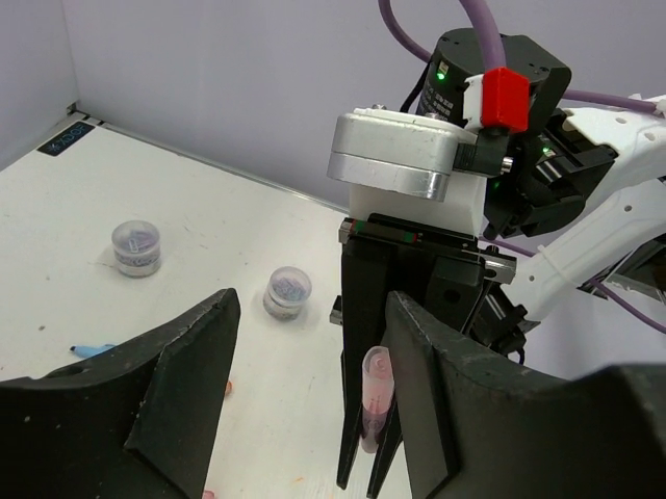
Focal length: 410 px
**Quick one: depth of point (238,375)? A rough figure will do.**
Somewhere near 50 centimeters.

**In this picture, how far from the camera is point (405,435)? A rough figure will do.**
I'd estimate 11 centimeters.

**How far away does point (537,140) sit from the point where this was shot? A rough figure will do.**
Estimated at 24 centimeters.

